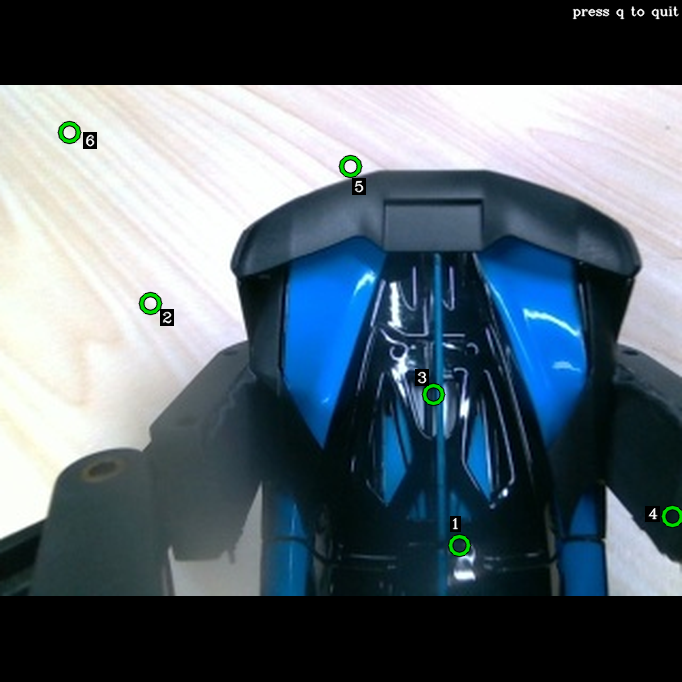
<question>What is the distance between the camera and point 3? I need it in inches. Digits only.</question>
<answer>3.0</answer>
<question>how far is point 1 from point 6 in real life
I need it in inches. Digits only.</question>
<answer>9.2</answer>
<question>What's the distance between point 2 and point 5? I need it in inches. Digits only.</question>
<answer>3.5</answer>
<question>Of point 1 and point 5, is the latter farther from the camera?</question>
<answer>Yes.</answer>
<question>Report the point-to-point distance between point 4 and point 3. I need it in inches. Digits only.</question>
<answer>1.5</answer>
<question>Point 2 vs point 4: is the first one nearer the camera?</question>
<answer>No.</answer>
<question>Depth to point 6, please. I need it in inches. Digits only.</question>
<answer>8.5</answer>
